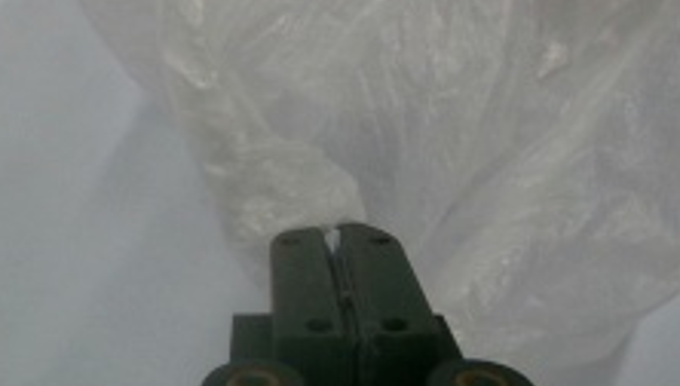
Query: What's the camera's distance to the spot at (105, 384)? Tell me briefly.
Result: The z-distance from the camera to the spot at (105, 384) is 0.143 m.
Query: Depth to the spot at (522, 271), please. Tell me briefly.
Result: The spot at (522, 271) is at a depth of 0.160 m.
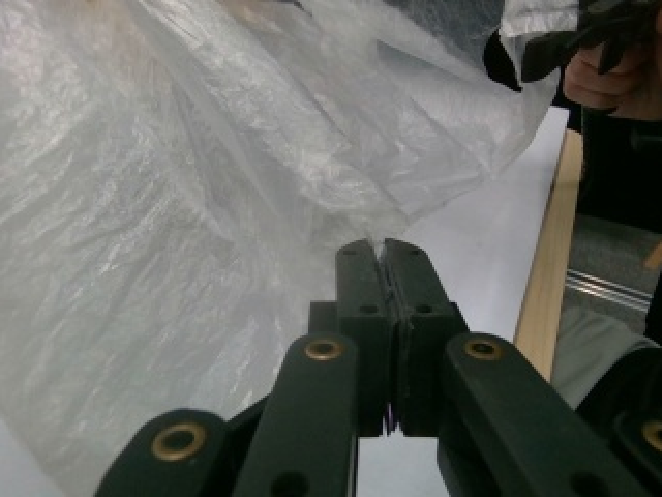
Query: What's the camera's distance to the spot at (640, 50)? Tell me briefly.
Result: The z-distance from the camera to the spot at (640, 50) is 0.266 m.
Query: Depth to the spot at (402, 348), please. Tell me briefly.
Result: The spot at (402, 348) is at a depth of 0.079 m.
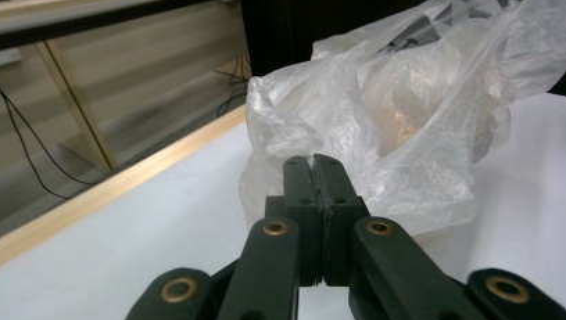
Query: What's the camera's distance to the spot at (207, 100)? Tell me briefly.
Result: The z-distance from the camera to the spot at (207, 100) is 2.068 m.
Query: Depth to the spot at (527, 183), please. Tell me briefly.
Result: The spot at (527, 183) is at a depth of 0.351 m.
